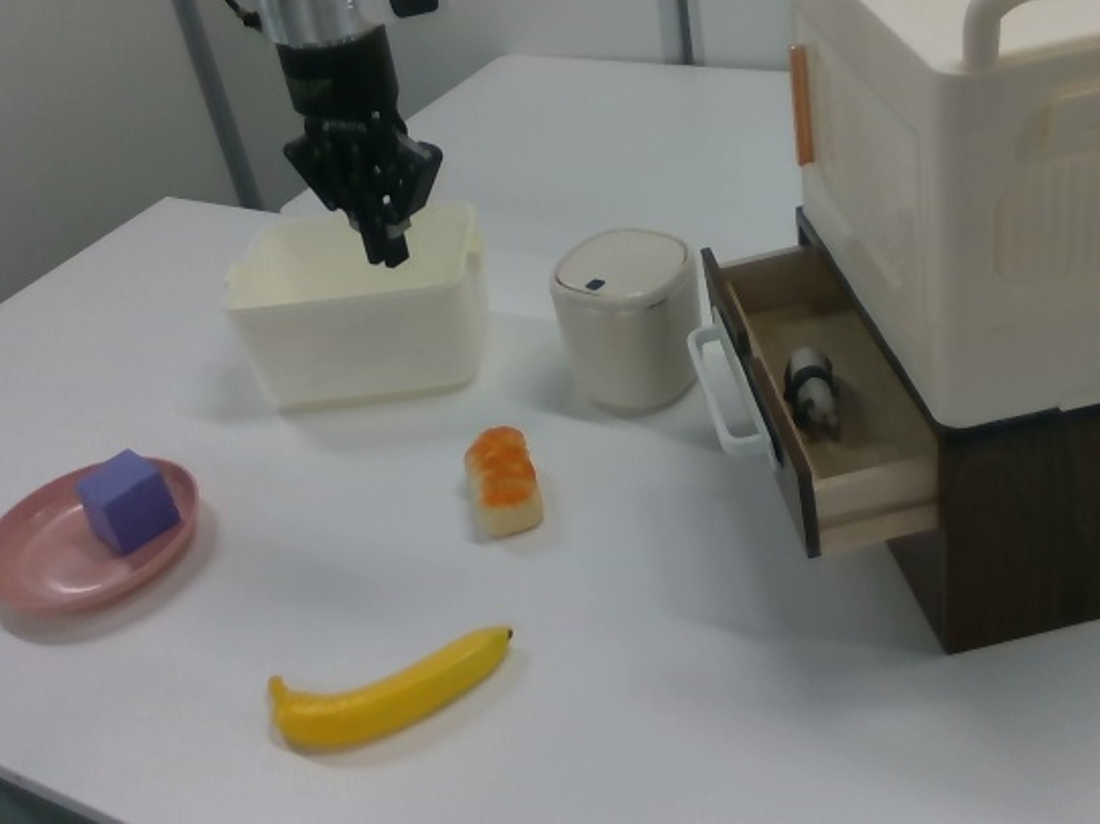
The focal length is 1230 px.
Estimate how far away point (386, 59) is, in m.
0.85
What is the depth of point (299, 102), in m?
0.85
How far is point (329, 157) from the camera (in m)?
0.89
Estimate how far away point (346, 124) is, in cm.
87.2
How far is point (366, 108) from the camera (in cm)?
84.6
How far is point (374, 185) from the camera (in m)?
0.88
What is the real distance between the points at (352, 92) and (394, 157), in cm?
6.3
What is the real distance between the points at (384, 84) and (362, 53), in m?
0.03
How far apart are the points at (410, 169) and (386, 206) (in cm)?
4.9
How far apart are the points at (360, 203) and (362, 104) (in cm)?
9.8
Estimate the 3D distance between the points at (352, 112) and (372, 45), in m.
0.05
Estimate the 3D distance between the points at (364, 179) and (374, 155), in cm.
2.1
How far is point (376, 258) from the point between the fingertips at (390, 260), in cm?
1.1
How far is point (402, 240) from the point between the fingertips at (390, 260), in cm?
2.8
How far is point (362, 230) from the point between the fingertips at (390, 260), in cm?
3.4
